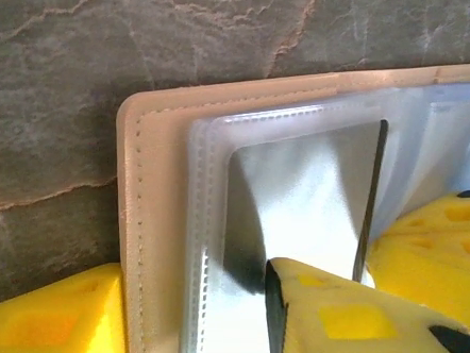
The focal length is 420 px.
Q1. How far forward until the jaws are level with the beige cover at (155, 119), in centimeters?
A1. Roughly 0.6 cm

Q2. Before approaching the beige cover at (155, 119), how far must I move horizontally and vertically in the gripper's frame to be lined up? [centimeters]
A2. 1.0 cm to the left / 3.7 cm up

